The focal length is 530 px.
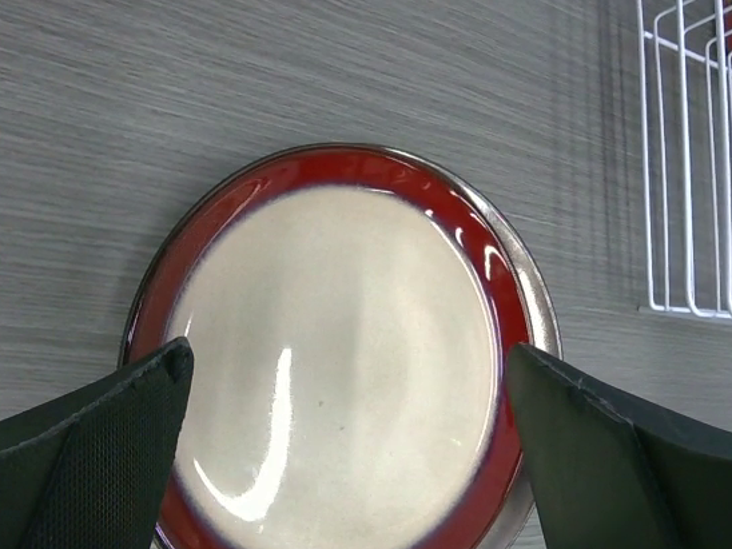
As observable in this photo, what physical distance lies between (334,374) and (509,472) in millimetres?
102

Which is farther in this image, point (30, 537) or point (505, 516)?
point (505, 516)

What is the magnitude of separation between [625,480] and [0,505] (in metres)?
0.09

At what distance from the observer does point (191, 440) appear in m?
0.21

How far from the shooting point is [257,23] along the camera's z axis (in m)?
0.27

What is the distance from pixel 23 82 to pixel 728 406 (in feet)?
1.61

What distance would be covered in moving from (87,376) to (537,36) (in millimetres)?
336

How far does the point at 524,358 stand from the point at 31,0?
245mm

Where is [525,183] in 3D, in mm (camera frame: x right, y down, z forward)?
(101, -57, 332)

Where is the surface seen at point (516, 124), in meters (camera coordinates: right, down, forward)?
(0.096, -0.095, 0.335)

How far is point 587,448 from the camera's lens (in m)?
0.10

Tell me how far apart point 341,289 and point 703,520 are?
0.619ft

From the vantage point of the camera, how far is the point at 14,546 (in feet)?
0.23

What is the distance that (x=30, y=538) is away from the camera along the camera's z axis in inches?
2.87

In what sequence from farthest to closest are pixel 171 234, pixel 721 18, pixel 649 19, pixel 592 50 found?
pixel 649 19
pixel 592 50
pixel 721 18
pixel 171 234

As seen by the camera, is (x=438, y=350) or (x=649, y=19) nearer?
(x=438, y=350)

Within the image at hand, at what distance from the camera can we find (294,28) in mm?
275

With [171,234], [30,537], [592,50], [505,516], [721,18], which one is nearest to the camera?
[30,537]

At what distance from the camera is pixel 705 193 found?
1.363 ft

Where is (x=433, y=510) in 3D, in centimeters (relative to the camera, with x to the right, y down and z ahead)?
(3.2, 11.4, 24.8)

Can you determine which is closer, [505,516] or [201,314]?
[201,314]

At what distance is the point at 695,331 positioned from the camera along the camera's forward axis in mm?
388

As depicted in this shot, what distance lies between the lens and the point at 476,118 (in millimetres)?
321
